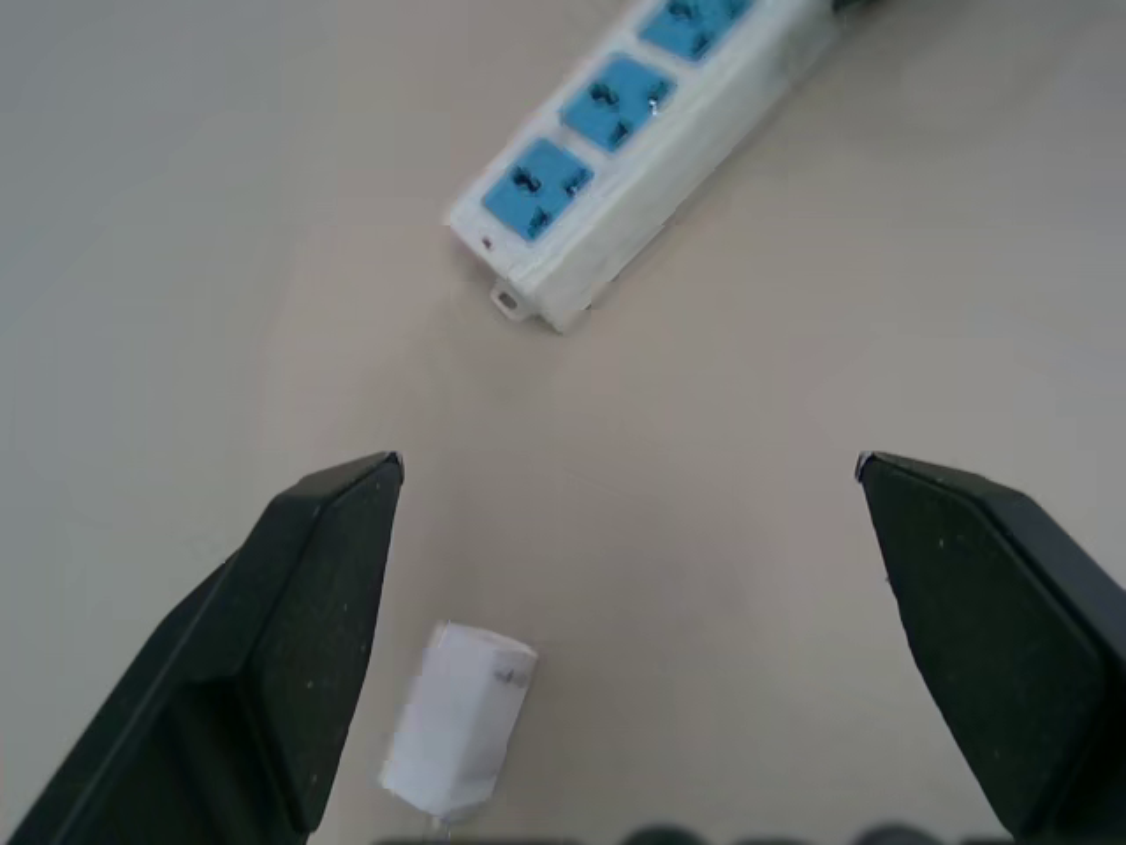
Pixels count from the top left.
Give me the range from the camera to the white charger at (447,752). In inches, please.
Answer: 7.7 in
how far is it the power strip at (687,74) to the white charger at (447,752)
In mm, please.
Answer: 223 mm
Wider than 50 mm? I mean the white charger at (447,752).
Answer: no
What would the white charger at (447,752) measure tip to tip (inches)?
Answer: 2.0 in
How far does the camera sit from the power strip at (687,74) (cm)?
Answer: 22.7 cm
